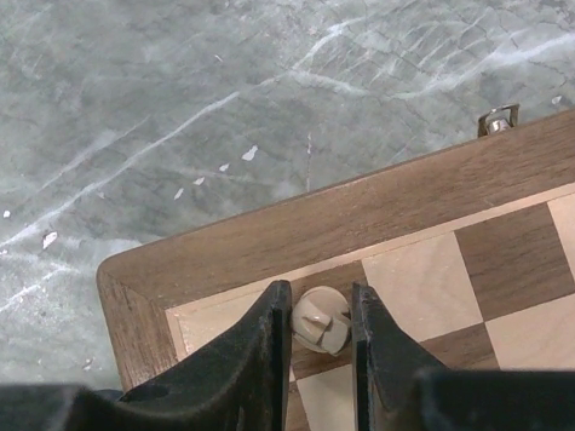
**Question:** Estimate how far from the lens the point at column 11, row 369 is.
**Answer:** 20 cm

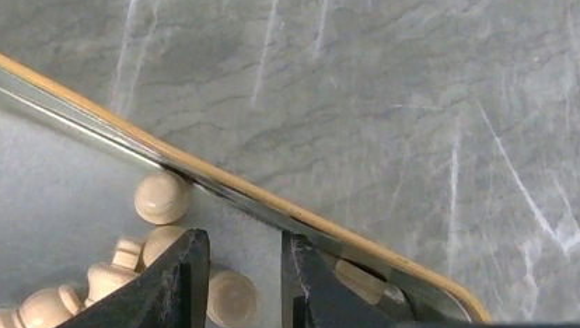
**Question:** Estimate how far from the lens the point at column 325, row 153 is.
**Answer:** 20 cm

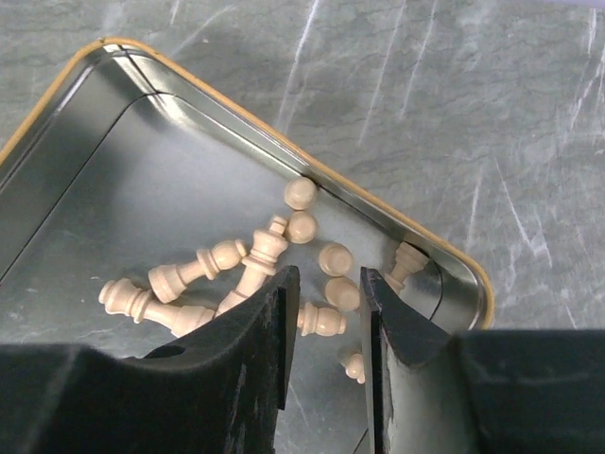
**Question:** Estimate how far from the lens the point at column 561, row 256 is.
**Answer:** 22 cm

